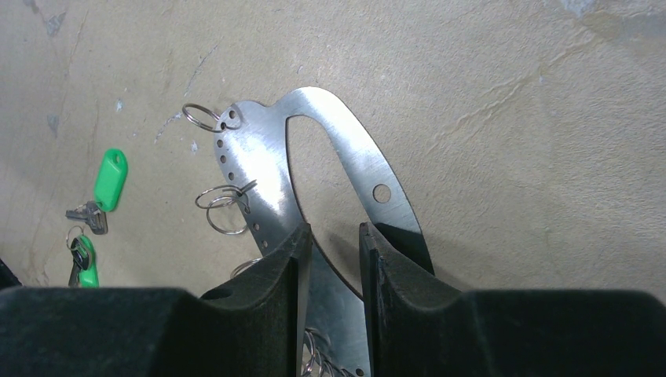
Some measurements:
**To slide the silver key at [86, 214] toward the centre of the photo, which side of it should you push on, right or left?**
left

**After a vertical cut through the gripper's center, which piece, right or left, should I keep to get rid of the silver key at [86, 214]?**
right

